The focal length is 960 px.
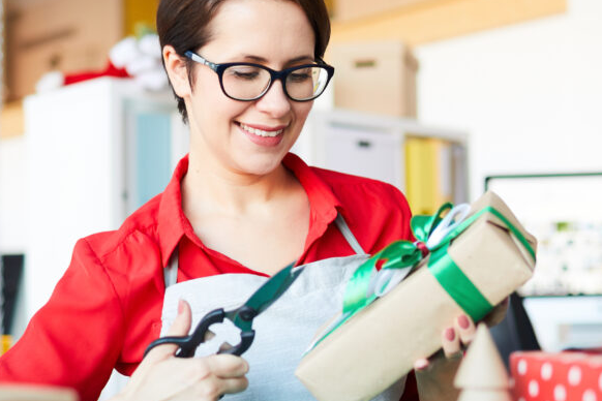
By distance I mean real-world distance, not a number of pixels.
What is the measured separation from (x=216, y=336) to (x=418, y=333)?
1.07 feet

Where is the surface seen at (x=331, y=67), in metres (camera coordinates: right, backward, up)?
(0.04, -1.22, 0.17)

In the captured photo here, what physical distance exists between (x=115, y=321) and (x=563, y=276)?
191 centimetres

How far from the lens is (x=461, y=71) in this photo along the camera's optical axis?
487 centimetres

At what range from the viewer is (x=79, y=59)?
8.85 metres

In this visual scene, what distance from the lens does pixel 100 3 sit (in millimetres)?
8699

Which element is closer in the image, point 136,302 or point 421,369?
point 421,369

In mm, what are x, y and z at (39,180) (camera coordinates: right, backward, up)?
(-710, -2634, 54)

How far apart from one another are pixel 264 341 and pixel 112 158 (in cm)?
146

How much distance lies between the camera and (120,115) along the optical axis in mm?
2480

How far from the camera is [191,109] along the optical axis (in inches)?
51.5

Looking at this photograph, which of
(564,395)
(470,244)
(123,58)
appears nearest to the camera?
(564,395)

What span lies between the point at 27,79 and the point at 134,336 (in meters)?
8.82

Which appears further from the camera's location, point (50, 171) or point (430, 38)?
point (430, 38)

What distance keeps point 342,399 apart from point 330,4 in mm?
6222

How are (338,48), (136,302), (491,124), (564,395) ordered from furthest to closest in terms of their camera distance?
1. (491,124)
2. (338,48)
3. (136,302)
4. (564,395)

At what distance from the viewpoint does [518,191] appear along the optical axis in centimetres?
281

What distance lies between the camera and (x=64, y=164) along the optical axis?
2.58m

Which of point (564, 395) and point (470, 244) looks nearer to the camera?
point (564, 395)

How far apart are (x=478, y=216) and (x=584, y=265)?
6.71ft

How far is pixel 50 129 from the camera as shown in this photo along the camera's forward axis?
263 centimetres

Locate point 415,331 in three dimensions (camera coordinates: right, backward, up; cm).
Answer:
(10, -85, -12)

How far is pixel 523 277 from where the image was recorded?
0.84 metres
